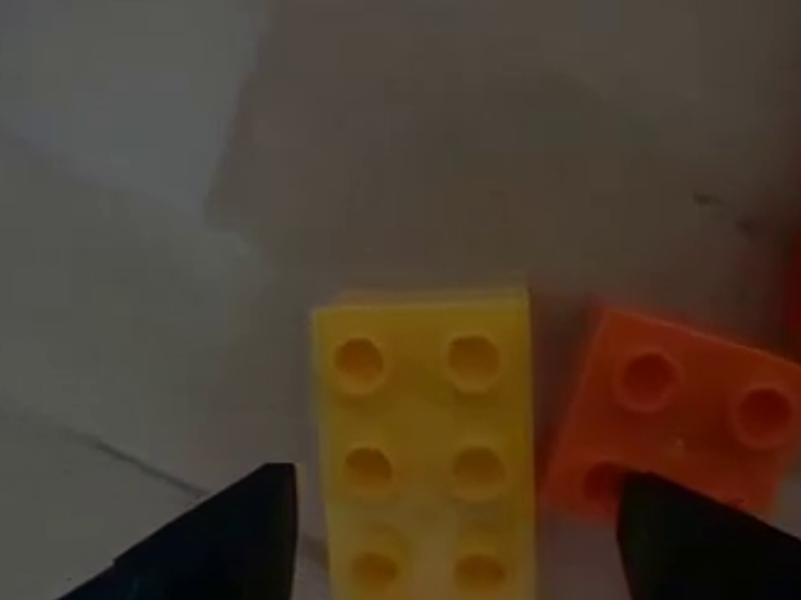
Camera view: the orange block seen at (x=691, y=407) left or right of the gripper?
right
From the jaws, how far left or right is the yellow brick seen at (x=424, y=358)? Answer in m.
0.006 left
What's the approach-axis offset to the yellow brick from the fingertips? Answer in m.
0.008
